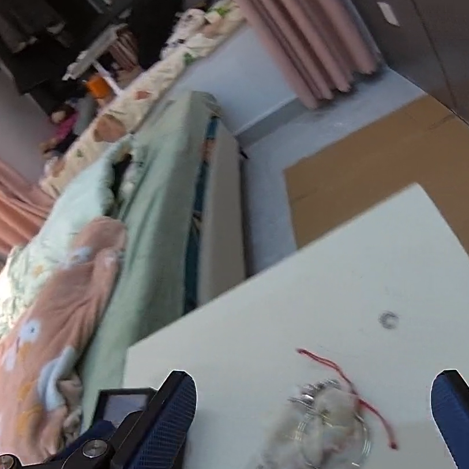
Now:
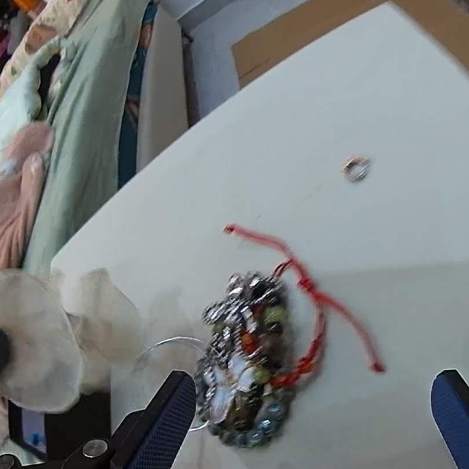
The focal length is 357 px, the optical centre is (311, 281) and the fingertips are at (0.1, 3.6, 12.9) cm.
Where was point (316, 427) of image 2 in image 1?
out of view
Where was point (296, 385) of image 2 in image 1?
[341, 460]
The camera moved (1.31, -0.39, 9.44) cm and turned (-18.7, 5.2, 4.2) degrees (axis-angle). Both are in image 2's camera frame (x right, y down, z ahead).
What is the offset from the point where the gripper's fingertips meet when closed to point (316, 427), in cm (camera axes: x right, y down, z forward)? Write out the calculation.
In image 1: out of view, so can't triangulate
Depth ≈ 15.5 cm
Right of the camera ≈ 0.3 cm
Down from the camera ≈ 6.7 cm
Offset = (right, down, depth) - fingertips = (0.3, 6.7, 15.5) - (0.1, 3.6, 12.9) = (0.2, 3.1, 2.6) cm
Between the fingers? no
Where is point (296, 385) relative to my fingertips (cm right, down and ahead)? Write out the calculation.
In image 1: (341, 460)
Lens distortion: too large to triangulate
Depth ≈ 16.5 cm
Right of the camera ≈ -0.7 cm
Down from the camera ≈ 5.0 cm
Offset = (right, down, depth) - fingertips = (-0.7, 5.0, 16.5) - (0.1, 3.6, 12.9) = (-0.8, 1.4, 3.6) cm
Between the fingers? no
